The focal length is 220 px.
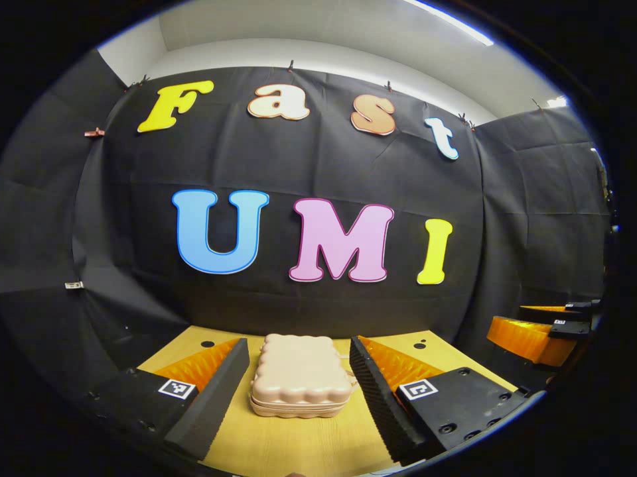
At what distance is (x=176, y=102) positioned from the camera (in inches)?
21.48

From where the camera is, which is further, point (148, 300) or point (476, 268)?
point (476, 268)

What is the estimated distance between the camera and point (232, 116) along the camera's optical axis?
1.996 ft

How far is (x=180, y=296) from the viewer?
64.0 cm

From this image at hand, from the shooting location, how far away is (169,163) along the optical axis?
572 mm

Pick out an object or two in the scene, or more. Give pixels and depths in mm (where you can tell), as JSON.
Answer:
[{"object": "wooden table", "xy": [287, 443]}, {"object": "small pale pink suitcase", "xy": [299, 375]}, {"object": "black cloth wall", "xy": [301, 199], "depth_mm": 689}]

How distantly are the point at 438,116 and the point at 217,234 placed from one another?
1.286 metres

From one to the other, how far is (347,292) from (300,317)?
202mm

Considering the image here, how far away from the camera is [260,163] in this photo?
65.2cm

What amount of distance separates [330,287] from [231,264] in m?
0.352

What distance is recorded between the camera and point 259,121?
64.6 centimetres

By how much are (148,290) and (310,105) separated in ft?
3.434

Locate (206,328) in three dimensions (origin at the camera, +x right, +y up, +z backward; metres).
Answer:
(-0.446, -0.420, -0.703)

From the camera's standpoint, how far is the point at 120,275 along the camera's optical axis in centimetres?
54.3

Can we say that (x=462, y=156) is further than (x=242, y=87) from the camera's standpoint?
Yes

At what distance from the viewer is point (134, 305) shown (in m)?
0.559

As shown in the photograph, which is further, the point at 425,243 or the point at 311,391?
the point at 425,243

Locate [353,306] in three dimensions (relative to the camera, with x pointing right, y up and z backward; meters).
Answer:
(0.138, -0.290, -0.757)
